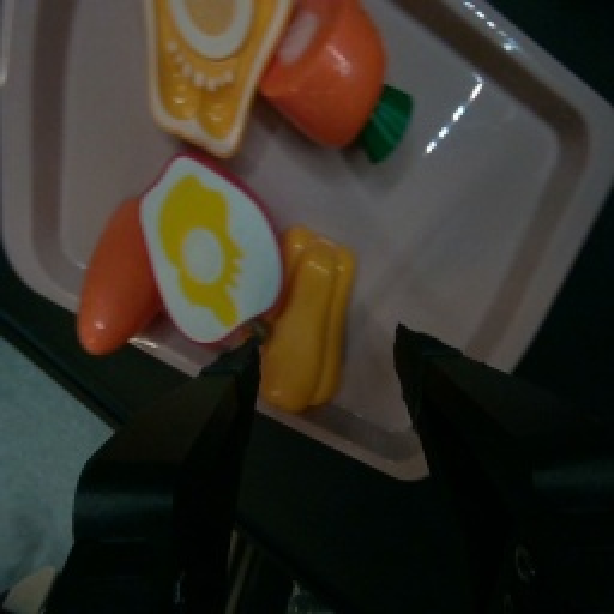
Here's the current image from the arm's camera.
camera to point (344, 238) distance pls
A rough figure will do. -> 175 mm, roughly.
What's the 3D distance point (341, 233) to point (344, 238)? A rough figure will do. -> roughly 2 mm
Tell me the distance from the viewpoint to point (341, 233). A rough figure will do. -> It's about 175 mm away.
